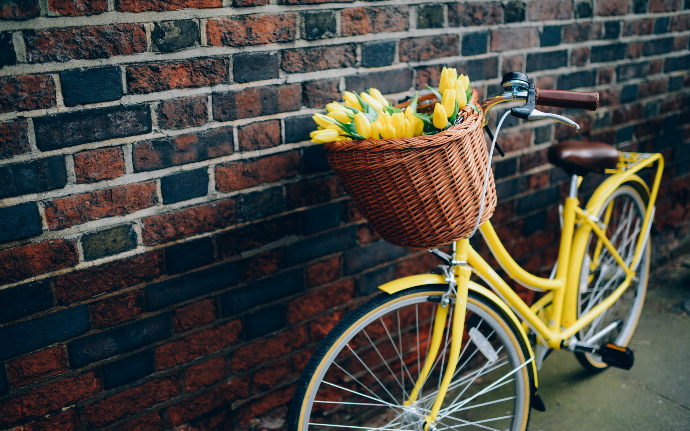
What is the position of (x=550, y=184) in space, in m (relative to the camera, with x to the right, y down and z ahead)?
(0.95, -0.14, 2.39)

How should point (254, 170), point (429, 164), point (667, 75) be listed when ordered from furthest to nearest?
point (667, 75), point (254, 170), point (429, 164)

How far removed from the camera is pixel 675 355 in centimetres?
233

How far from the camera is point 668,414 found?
197 cm

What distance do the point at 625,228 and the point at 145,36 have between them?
104 inches

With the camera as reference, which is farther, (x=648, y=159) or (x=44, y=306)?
(x=648, y=159)

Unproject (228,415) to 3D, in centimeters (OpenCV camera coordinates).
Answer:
(-38, 66, 169)

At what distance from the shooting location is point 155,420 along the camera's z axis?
1.54 m

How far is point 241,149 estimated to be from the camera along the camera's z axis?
1.50 m

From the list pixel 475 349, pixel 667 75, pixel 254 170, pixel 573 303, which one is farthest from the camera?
pixel 667 75

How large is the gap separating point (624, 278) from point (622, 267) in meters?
0.26

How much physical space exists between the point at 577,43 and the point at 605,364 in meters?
1.41

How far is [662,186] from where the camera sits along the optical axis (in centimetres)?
296

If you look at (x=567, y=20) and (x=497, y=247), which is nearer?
(x=497, y=247)

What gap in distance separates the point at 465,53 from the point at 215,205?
108 centimetres

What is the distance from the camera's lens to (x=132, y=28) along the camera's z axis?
1260 mm

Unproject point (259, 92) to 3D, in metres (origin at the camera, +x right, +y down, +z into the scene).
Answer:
(-0.25, -0.36, 1.49)

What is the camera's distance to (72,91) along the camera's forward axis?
47.7 inches

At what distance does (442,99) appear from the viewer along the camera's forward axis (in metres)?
1.23

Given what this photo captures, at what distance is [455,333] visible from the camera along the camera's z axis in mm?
1442

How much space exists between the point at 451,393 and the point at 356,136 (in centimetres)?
140

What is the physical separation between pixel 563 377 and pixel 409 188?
152cm

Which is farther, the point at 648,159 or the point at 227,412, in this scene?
the point at 648,159
